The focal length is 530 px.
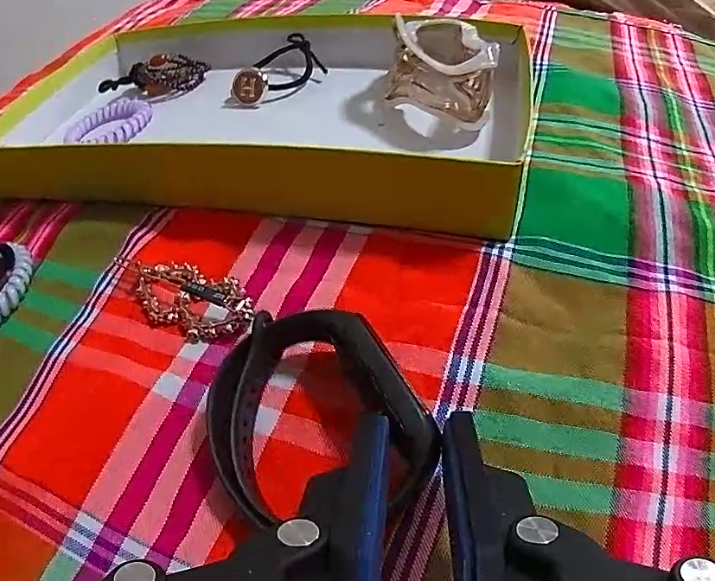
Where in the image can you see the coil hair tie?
[0, 304]

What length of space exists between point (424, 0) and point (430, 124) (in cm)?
20.1

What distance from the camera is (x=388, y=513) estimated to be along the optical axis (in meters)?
0.122

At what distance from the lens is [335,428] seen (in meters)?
0.144

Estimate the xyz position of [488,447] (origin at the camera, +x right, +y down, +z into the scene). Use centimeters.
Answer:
(3.5, 4.2, 13.6)

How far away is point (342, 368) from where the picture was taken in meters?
0.155

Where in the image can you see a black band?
(320,326)

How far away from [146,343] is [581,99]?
238 mm

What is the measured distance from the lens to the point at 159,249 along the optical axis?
0.199m

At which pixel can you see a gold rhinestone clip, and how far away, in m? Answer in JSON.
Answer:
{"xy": [194, 296], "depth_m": 0.178}

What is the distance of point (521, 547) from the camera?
0.228ft

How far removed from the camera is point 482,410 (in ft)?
0.468

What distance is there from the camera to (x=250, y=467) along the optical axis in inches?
5.37

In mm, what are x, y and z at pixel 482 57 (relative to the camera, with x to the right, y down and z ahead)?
(51, -99, 206)

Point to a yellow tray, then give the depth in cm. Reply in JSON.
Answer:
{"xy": [242, 188], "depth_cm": 19.7}

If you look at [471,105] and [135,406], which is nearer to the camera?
[135,406]

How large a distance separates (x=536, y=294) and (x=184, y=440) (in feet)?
0.390

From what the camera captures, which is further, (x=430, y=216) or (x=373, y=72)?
(x=373, y=72)

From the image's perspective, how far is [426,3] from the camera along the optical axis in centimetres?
36.6

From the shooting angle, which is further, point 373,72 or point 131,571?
point 373,72

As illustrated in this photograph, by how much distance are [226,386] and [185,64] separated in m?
0.241
